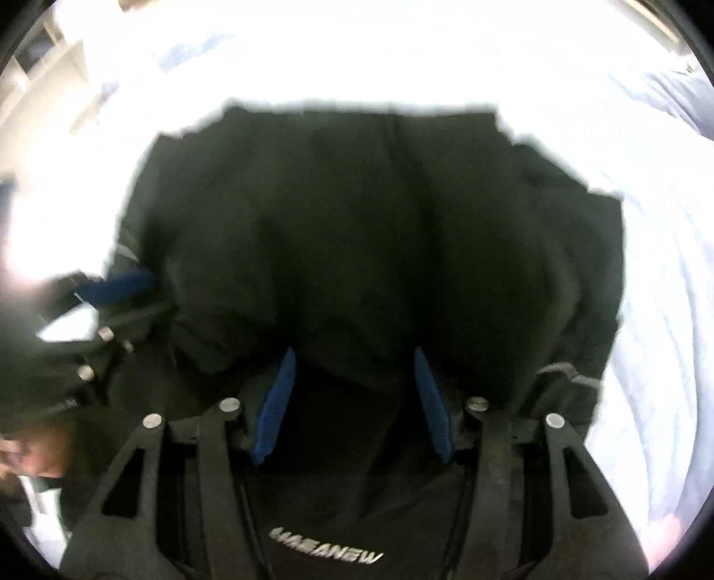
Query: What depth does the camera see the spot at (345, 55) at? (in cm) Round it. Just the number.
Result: 31
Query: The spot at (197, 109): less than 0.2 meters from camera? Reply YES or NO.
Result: NO
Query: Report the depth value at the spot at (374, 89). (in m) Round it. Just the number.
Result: 0.30
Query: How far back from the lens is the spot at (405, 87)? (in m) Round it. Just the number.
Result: 0.29
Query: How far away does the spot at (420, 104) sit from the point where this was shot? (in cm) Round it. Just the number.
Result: 29
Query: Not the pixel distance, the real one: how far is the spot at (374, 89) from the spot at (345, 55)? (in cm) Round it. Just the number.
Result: 11
